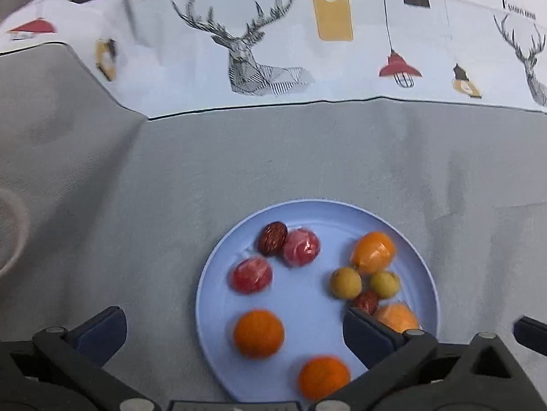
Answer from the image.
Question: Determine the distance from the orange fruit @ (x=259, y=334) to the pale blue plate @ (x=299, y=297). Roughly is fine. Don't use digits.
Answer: Six centimetres.

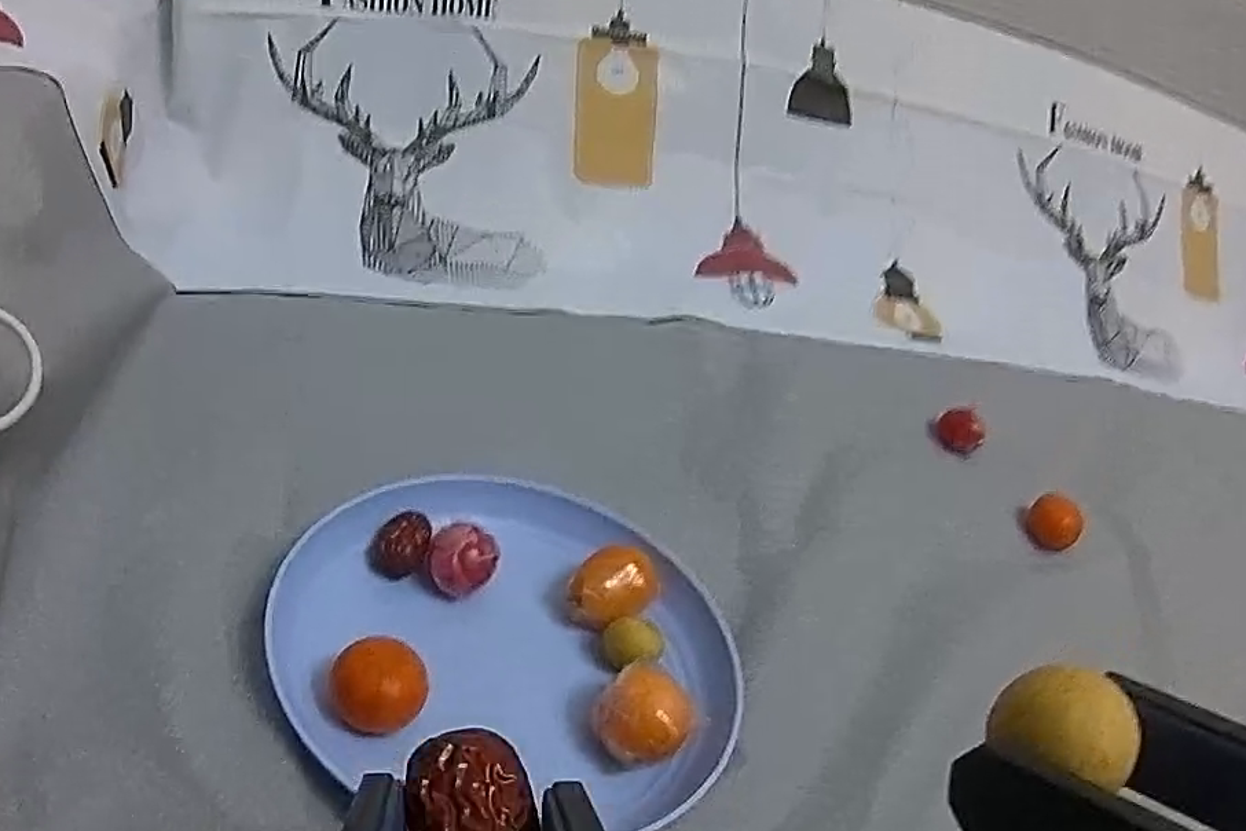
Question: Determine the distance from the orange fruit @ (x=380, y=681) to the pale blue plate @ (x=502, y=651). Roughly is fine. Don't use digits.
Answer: Seven centimetres.

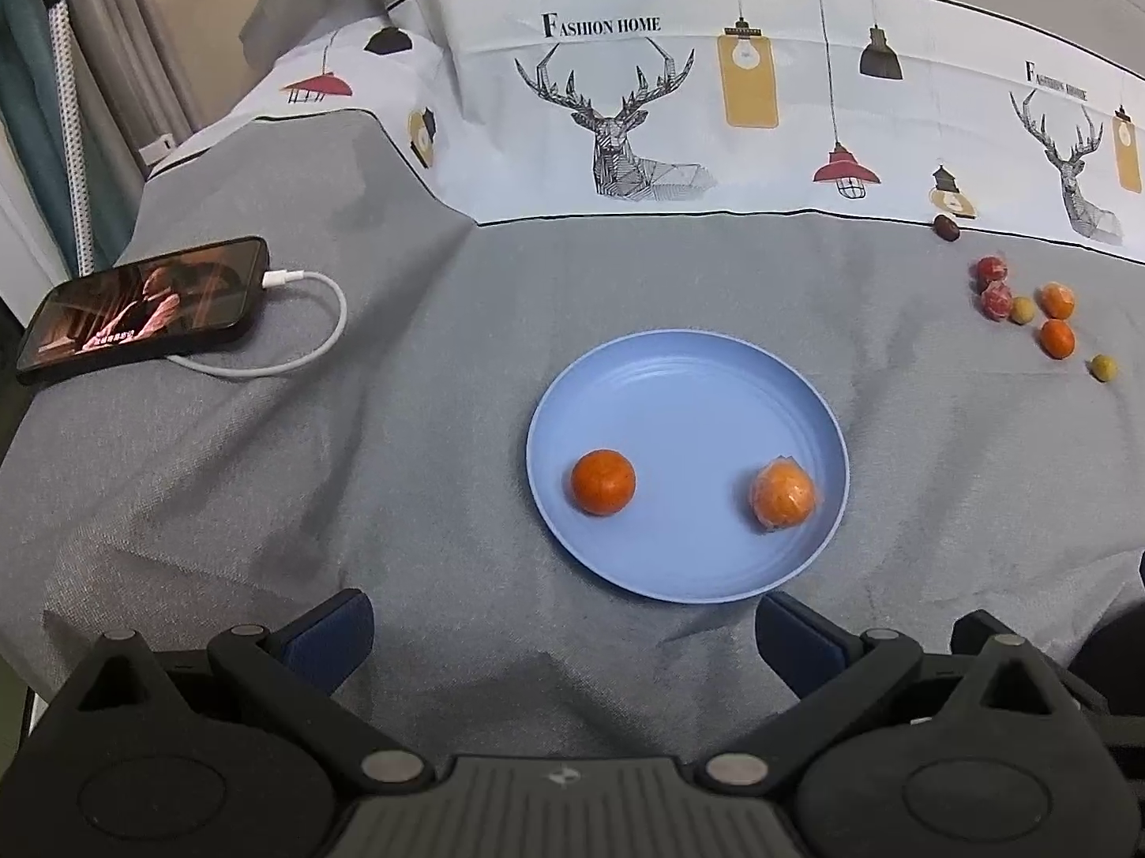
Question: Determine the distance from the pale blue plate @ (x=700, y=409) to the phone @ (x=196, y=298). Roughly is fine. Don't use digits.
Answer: Thirty-two centimetres.

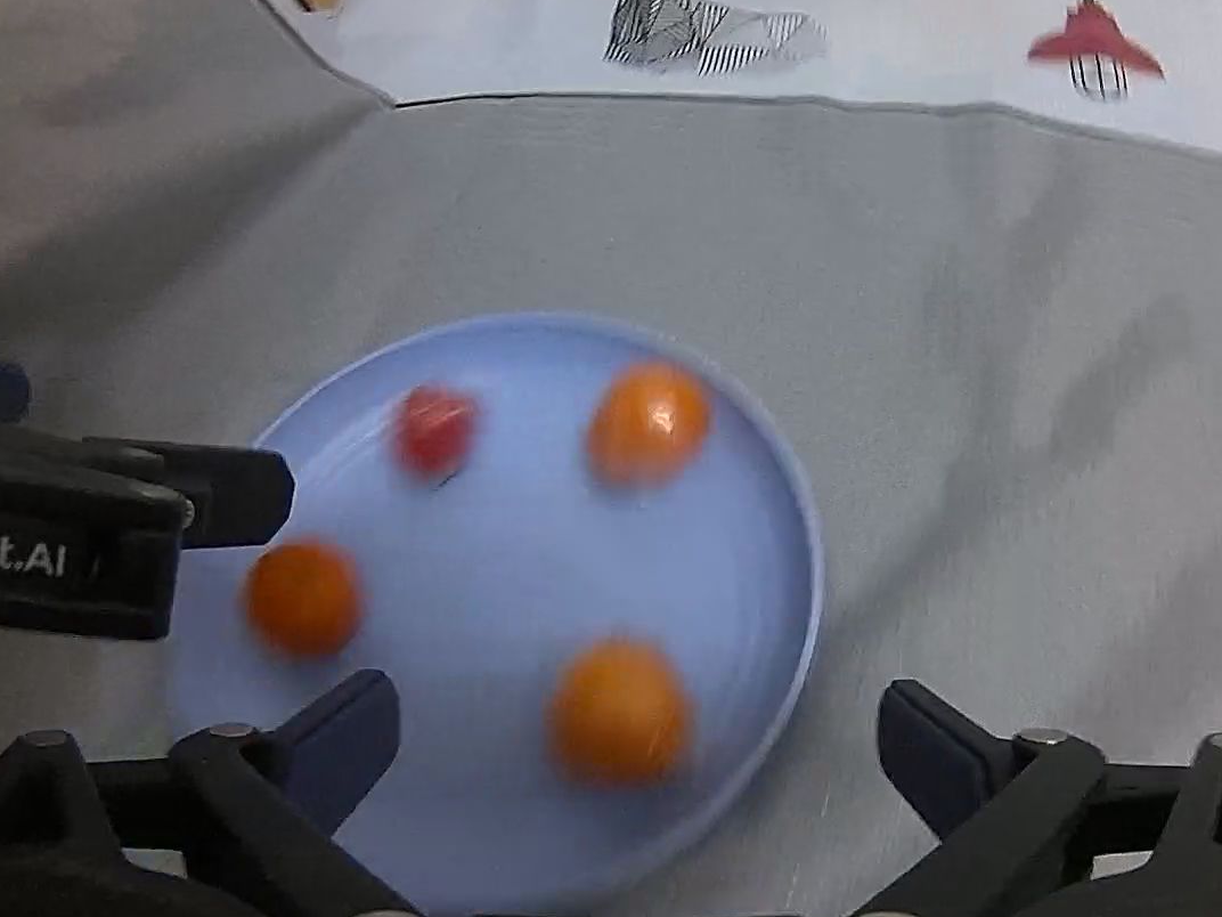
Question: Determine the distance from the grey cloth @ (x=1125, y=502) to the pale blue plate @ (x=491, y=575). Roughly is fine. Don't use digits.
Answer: Twenty-one centimetres.

